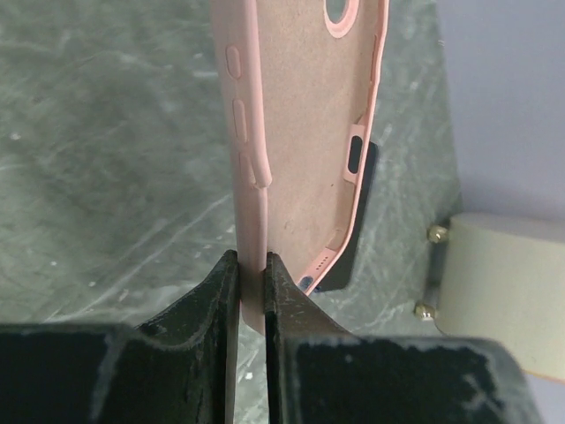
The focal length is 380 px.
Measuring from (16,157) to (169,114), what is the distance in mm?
78

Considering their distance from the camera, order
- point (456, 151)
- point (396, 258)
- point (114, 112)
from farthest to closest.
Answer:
point (456, 151) > point (396, 258) > point (114, 112)

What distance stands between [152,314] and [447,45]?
18.70 inches

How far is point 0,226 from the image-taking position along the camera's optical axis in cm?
15.5

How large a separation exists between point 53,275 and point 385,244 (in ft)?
1.215

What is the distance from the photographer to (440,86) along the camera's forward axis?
1.660ft

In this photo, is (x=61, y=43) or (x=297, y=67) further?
(x=61, y=43)

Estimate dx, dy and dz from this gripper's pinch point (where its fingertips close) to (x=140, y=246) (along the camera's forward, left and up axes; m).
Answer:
(0.059, 0.068, 0.000)

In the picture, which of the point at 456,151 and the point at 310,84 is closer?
the point at 310,84

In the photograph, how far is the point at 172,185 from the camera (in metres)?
0.217

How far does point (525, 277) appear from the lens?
475 mm

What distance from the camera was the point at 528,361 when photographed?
47.4cm

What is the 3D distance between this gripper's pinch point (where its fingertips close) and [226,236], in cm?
11.2

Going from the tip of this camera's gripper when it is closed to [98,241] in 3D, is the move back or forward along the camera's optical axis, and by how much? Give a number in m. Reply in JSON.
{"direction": "forward", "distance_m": 0.040}

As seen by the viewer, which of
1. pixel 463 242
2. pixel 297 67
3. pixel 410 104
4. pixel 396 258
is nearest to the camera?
pixel 297 67

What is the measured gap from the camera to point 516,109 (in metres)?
0.510

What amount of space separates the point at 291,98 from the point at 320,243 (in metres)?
0.086

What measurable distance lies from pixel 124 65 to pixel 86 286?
111mm

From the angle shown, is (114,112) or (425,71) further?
(425,71)

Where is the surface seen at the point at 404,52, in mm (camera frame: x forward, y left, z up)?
(411, -130, 170)

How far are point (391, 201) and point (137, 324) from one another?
33.0cm

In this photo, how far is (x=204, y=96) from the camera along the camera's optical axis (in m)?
0.222

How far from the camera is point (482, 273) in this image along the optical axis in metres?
0.513

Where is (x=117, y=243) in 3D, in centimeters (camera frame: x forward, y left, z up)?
(19.7, 8.7, -1.6)

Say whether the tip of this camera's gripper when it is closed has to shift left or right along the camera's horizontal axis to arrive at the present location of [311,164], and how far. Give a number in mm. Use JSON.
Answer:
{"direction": "right", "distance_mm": 22}

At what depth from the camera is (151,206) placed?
208 millimetres

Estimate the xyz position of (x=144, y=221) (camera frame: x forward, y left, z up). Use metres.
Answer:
(0.207, 0.076, -0.005)
